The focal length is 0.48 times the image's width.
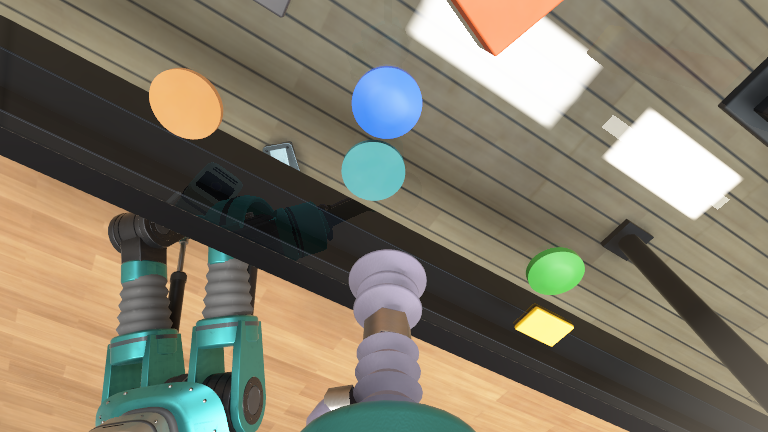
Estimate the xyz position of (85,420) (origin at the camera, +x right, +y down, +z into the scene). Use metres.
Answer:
(-1.507, 1.032, 1.935)

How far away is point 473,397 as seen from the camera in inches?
71.33

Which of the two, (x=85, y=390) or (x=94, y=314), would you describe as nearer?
(x=94, y=314)

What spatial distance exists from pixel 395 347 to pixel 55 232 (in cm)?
172.3

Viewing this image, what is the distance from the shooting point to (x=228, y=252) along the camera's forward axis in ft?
1.385

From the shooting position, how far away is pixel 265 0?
0.288 m

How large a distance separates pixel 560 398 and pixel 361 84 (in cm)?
51.2

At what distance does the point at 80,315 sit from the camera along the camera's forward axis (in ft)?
5.133

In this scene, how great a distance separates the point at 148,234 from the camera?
79.6cm

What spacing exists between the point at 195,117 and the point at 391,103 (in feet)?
0.564

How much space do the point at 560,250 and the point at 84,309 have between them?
1.836m

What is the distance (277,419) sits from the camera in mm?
1915

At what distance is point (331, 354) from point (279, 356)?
230mm

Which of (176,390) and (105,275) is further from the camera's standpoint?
(105,275)

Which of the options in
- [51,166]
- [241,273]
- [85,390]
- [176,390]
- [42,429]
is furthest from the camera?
[42,429]

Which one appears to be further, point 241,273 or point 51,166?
point 241,273

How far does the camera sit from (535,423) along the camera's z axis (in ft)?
6.274

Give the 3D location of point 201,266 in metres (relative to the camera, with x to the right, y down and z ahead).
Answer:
(-0.681, 0.188, 1.431)

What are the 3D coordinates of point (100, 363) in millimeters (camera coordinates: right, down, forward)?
(-1267, 659, 1713)

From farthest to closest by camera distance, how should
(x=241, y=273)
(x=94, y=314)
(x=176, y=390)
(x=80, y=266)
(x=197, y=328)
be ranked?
(x=94, y=314), (x=80, y=266), (x=241, y=273), (x=197, y=328), (x=176, y=390)

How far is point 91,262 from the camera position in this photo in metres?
1.426

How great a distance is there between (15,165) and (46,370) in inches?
41.85

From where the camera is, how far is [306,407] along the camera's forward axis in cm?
186.3
